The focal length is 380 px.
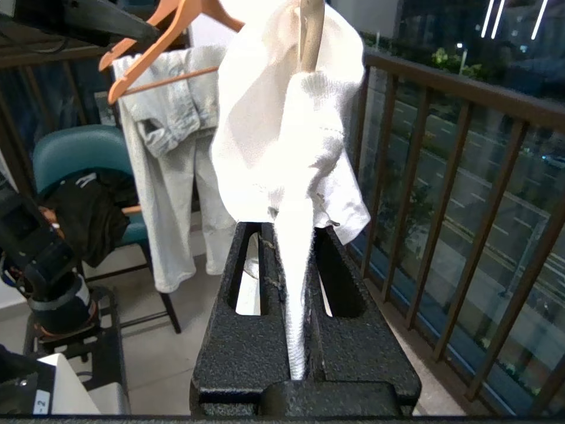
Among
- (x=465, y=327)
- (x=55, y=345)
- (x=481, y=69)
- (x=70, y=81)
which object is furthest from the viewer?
(x=70, y=81)

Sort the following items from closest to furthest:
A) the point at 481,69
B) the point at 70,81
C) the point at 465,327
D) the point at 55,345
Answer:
the point at 55,345 → the point at 481,69 → the point at 465,327 → the point at 70,81

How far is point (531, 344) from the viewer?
2.988 feet

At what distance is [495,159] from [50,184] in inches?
57.59

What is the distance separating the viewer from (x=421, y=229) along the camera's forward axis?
116.9 centimetres

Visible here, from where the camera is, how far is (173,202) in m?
1.176

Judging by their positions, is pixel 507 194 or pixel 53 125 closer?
pixel 507 194

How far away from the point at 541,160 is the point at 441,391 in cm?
71.9

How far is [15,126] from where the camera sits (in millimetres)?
1416

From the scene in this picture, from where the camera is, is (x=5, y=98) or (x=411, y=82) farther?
(x=5, y=98)

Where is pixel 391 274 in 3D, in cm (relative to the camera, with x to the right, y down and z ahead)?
(36.8, 21.3, 134.9)

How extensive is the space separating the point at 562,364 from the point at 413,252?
47.4 centimetres

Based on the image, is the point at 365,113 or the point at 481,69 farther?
the point at 365,113

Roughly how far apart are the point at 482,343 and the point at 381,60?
79.8 cm

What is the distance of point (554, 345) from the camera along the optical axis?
859 millimetres

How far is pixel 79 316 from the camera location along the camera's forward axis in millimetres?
579

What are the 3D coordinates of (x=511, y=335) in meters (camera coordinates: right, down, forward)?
(0.541, 0.294, 0.954)

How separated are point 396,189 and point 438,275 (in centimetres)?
28.4

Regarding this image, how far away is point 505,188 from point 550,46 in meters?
0.279

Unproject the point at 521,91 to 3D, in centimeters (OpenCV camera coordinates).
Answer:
(44.5, -22.6, 75.5)

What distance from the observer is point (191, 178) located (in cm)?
116.2

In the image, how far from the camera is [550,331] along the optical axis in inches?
33.78

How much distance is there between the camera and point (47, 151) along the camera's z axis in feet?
4.606
